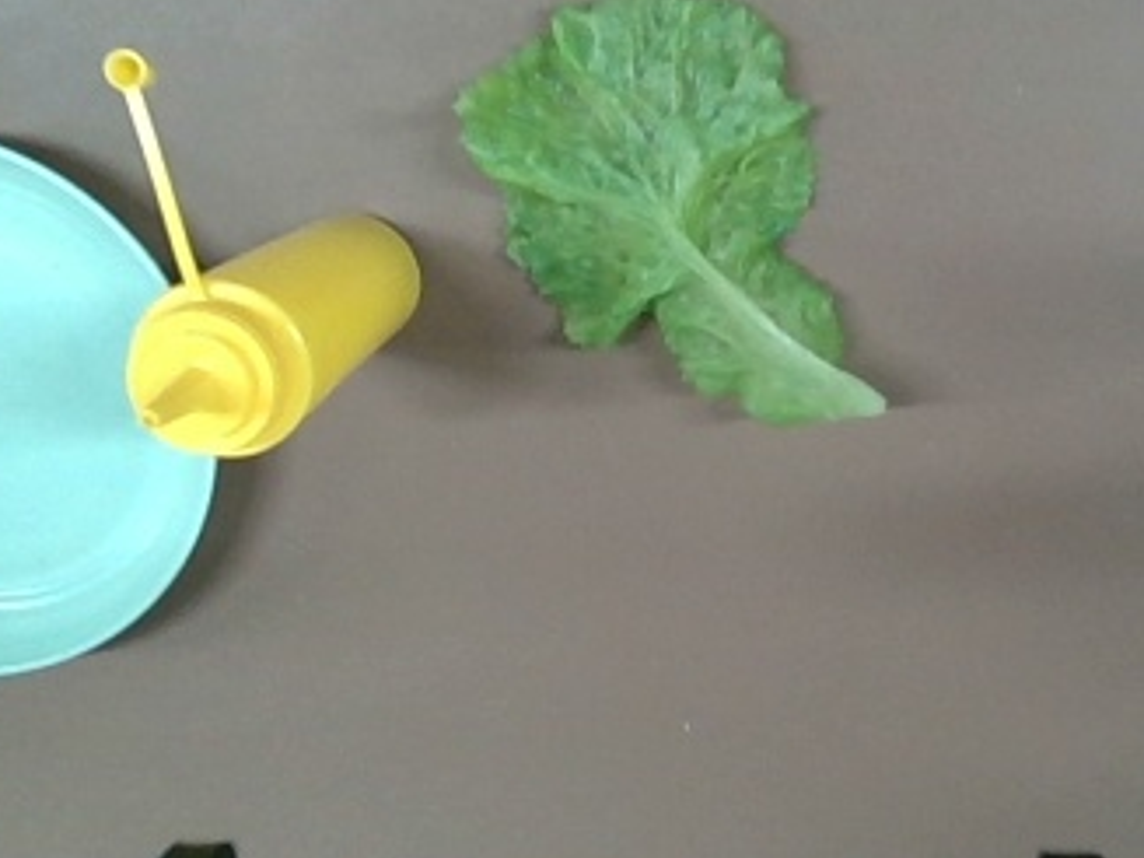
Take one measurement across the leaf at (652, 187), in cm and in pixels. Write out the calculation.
True span ≈ 13.7 cm
Endpoints: (605, 2), (704, 392)
Span in the image = sqrt((704 - 605)^2 + (392 - 2)^2) = 402 px
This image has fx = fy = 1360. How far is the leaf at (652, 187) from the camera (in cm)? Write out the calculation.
Distance = focal length * true span / span in the image = 1360 * 13.7 / 402 = 46.3 cm
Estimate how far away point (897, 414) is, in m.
0.50
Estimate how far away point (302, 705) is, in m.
0.53
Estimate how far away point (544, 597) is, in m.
0.51
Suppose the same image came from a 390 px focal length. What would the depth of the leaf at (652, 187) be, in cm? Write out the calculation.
Distance = focal length * true span / span in the image = 390 * 13.7 / 402 = 13.3 cm
